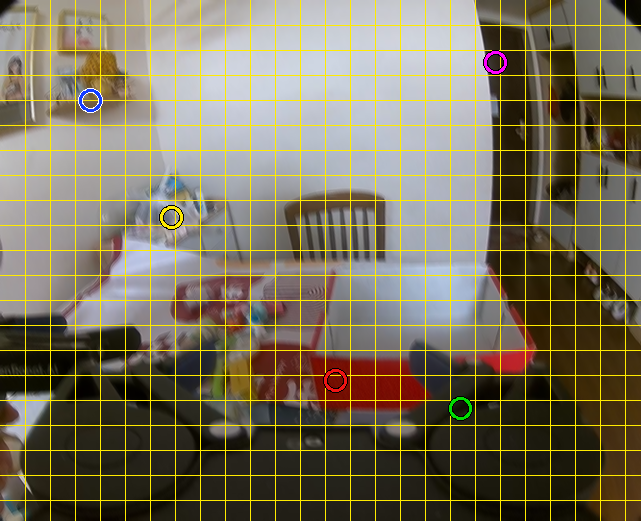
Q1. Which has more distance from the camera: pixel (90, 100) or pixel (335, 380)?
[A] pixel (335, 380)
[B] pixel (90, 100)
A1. B

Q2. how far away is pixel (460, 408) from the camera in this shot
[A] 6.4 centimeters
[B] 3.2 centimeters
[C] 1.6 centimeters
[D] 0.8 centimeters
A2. A

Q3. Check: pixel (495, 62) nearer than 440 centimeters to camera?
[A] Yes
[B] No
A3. A

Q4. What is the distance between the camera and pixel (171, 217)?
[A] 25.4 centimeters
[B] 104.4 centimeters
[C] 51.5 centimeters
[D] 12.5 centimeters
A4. B

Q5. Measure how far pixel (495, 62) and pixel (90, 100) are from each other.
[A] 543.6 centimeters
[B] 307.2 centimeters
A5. B

